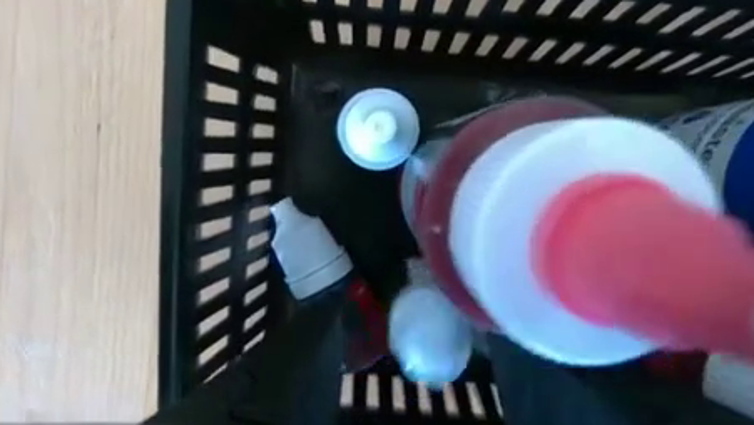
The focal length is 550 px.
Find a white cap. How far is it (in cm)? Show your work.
Position in the image: (378, 128)
Endpoints: (336, 129), (418, 129)
Apparent size = 418 − 336 = 82 px
True size ≈ 1.8 cm
Depth = focal length × true size ÷ apparent size = 550 × 1.8 ÷ 82 = 12.1 cm
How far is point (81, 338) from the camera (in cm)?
16.1
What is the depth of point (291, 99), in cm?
14.8
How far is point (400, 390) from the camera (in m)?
0.145
